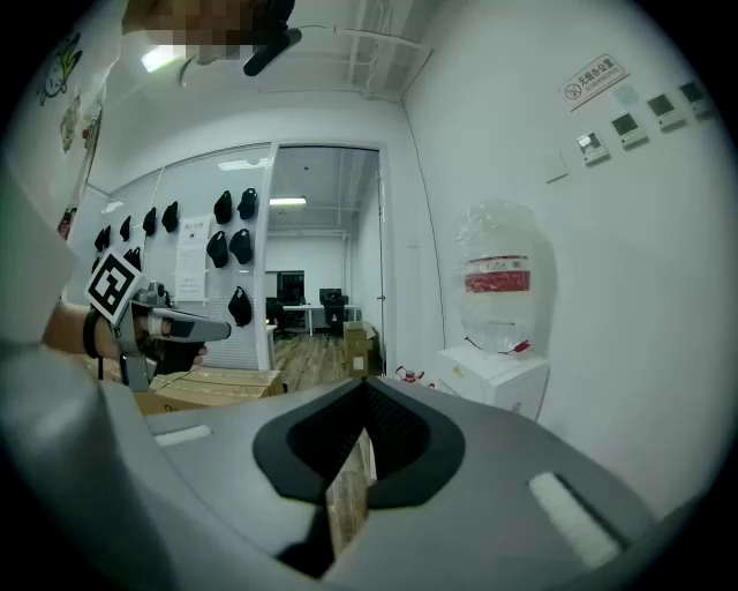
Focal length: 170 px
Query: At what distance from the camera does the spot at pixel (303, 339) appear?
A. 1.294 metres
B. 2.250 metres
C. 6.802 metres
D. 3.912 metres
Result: D. 3.912 metres
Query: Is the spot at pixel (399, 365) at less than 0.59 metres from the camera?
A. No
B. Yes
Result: A. No
